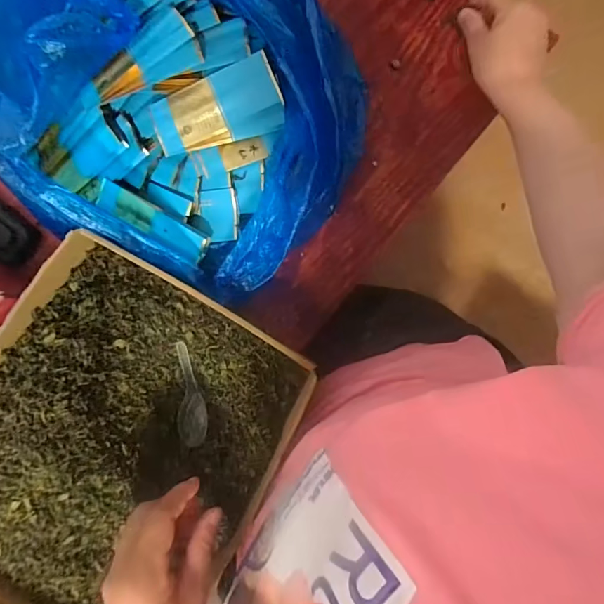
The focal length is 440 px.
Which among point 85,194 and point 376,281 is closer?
point 85,194

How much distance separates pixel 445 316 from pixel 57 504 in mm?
457

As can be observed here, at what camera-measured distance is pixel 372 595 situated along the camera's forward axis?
0.22 metres

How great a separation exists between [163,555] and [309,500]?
0.407ft

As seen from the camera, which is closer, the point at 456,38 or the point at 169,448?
the point at 169,448

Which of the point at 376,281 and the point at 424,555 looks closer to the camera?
the point at 424,555

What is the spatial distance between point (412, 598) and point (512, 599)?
1.80 inches

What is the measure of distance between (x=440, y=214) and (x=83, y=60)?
86.3 centimetres

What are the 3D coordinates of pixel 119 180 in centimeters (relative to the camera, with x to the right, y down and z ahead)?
(-19.4, -12.9, 44.6)

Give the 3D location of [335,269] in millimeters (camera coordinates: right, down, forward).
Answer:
(36, -37, 487)

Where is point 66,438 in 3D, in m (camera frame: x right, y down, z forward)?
(-0.201, 0.115, 0.370)

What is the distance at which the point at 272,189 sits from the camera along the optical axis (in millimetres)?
379

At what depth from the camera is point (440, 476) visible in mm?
234

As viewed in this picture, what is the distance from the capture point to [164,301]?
1.439 feet

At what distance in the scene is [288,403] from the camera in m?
0.44

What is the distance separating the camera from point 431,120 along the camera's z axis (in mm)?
494

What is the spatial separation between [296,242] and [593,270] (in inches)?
10.68

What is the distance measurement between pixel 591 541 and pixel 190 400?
0.36 m

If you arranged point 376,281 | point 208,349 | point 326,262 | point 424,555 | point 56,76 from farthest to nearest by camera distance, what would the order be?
1. point 376,281
2. point 326,262
3. point 208,349
4. point 56,76
5. point 424,555

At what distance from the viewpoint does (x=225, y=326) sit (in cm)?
44.1

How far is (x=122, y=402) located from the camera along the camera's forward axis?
421mm

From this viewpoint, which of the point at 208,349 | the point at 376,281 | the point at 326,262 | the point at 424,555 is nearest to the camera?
the point at 424,555

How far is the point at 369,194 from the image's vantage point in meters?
0.49
